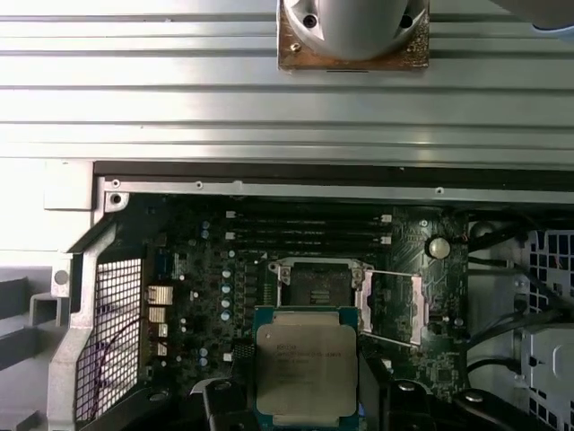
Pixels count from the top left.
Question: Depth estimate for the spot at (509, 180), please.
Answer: 7.8 inches.

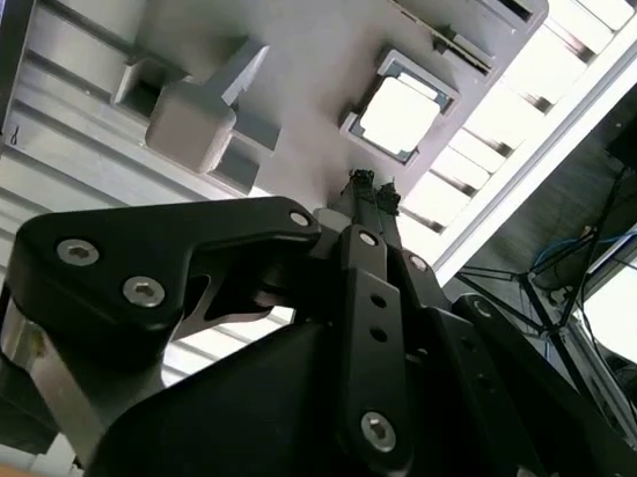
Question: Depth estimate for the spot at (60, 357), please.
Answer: 2.7 inches.

